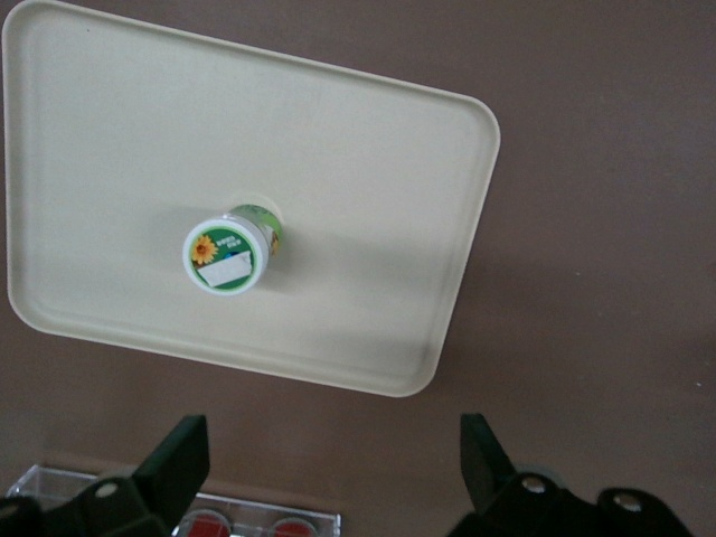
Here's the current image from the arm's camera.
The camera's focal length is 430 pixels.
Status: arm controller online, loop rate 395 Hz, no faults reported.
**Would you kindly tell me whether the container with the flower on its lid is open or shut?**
It is shut.

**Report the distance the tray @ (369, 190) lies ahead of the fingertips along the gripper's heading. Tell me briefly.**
0.220 m ahead.

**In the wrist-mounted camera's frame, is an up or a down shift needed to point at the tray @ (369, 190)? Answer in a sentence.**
The answer is up.

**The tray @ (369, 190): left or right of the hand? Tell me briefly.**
Should be right.

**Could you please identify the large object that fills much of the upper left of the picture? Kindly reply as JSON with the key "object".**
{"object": "tray"}

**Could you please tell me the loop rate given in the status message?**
395 Hz

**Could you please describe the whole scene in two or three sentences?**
A cream-coloured rectangular tray with rounded corners rests on a brown surface, and a small white-lidded container with a green label and a yellow flower picture stands on it. Two black gripper fingers reach in from the bottom of the view. At the lower left, a clear plastic holder with round red items in it is partly visible.

